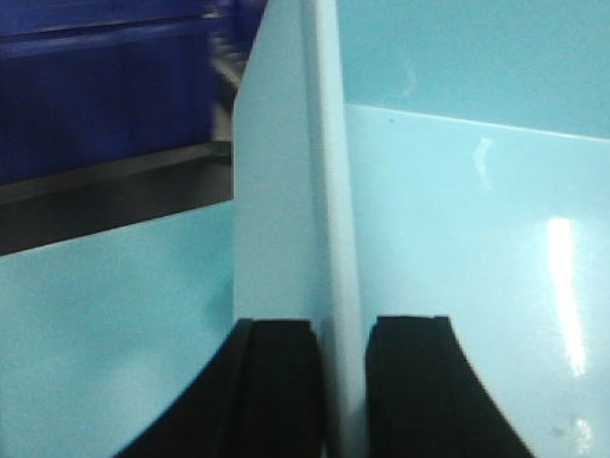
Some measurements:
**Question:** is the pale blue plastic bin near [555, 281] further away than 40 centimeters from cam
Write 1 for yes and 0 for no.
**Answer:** 0

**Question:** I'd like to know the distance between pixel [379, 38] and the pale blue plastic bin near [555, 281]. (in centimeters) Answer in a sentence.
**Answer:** As the crow flies, pixel [379, 38] to the pale blue plastic bin near [555, 281] is 10.6 centimeters.

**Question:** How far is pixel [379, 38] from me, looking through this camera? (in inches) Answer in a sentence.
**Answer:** In camera coordinates, pixel [379, 38] has a depth of 8.4 inches.

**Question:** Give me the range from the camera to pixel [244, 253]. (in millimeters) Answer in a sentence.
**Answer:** The camera is separated from pixel [244, 253] by 196 millimeters.

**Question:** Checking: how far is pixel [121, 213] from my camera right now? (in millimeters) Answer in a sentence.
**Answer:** Relative to the camera, pixel [121, 213] sits at a depth of 725 millimeters.

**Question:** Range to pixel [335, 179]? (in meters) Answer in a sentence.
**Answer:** Pixel [335, 179] appears at a camera distance of 0.118 meters.

